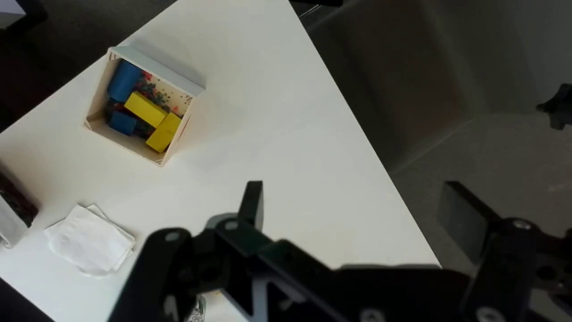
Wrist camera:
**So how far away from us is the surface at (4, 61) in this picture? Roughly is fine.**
43 inches

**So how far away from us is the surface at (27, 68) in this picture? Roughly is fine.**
47 inches

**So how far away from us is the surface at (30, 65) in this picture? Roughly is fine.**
48 inches

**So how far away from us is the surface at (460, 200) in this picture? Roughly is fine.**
6 inches

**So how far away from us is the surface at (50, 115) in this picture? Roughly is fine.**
22 inches

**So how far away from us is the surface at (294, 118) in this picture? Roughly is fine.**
22 inches

